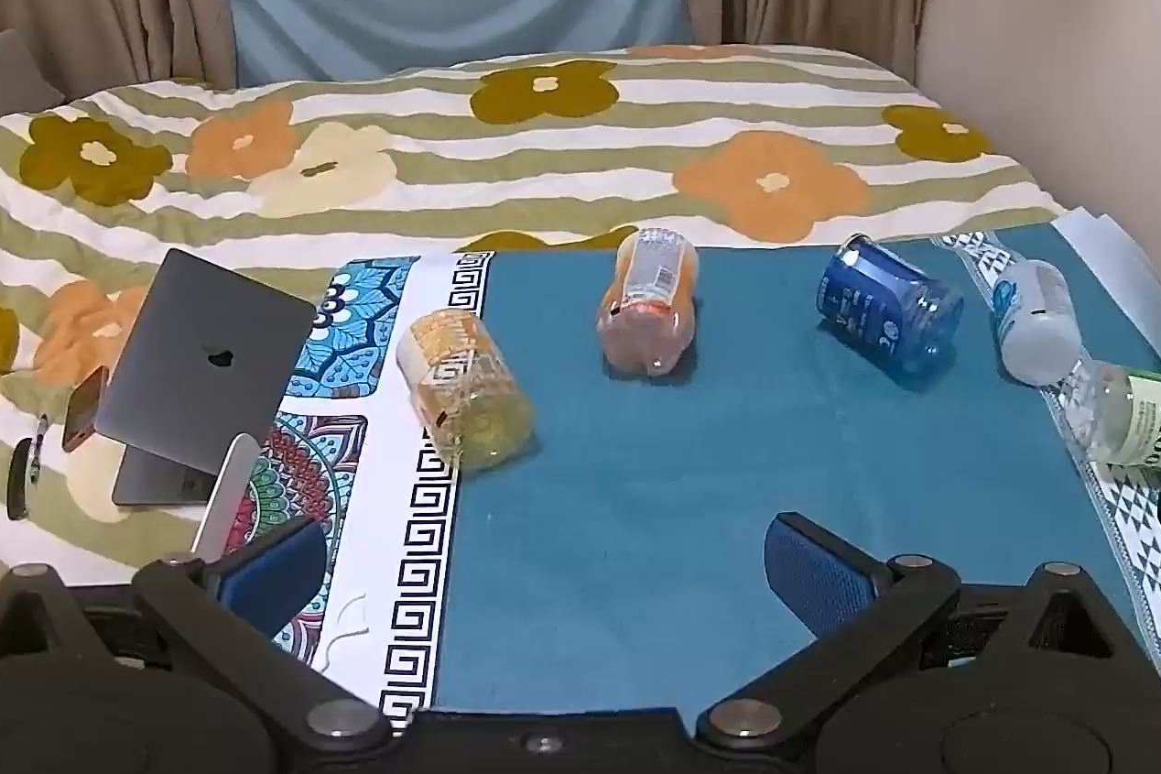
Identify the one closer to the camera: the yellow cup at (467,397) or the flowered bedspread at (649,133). The yellow cup
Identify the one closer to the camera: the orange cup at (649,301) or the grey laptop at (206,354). The orange cup
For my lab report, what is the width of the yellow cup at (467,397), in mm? 58mm
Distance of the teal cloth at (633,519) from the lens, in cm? 34.5cm
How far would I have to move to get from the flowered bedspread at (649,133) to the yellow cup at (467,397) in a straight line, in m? 0.759m
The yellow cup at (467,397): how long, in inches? 3.8in
